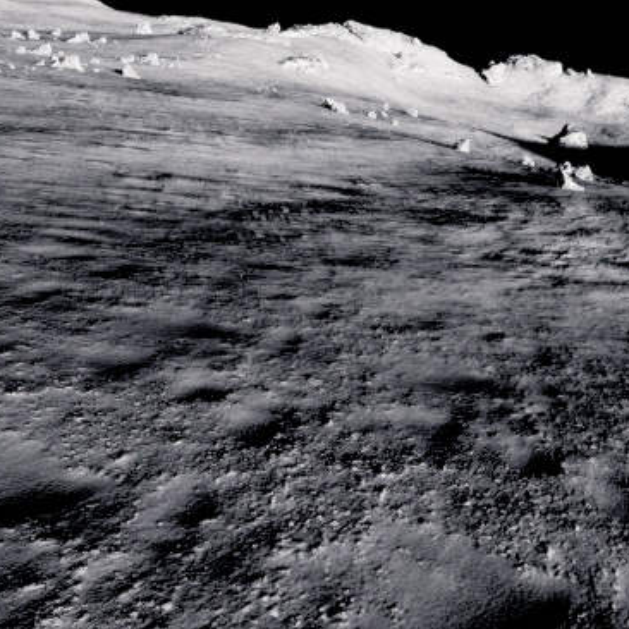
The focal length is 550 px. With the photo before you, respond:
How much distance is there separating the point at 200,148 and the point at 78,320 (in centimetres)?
2109

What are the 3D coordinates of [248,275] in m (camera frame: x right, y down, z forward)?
(-1.36, -0.89, 11.86)

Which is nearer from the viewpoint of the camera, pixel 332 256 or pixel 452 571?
pixel 452 571

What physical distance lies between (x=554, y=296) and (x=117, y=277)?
10.6 meters

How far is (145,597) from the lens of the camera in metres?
4.37

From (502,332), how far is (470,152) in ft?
145

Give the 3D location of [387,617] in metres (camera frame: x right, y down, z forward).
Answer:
(0.57, 2.20, 4.44)

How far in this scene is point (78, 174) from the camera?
1878cm

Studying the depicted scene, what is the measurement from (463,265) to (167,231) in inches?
326

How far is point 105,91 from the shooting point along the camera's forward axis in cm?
4329

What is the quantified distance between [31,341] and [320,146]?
30.8 metres

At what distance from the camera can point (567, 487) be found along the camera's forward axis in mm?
6288

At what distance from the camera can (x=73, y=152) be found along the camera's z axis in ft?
72.4

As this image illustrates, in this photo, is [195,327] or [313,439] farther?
[195,327]

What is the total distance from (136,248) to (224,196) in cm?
691

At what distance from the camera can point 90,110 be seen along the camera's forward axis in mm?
32925

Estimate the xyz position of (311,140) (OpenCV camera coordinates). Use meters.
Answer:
(-0.13, -12.48, 37.74)

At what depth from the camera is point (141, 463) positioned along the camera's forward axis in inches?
226

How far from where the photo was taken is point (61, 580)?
442 cm

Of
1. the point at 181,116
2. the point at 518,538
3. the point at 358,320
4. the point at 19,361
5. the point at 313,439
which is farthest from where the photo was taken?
the point at 181,116

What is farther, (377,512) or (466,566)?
(377,512)

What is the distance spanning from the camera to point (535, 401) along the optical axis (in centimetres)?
822

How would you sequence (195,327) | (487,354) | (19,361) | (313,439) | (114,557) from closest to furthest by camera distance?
(114,557) < (313,439) < (19,361) < (195,327) < (487,354)
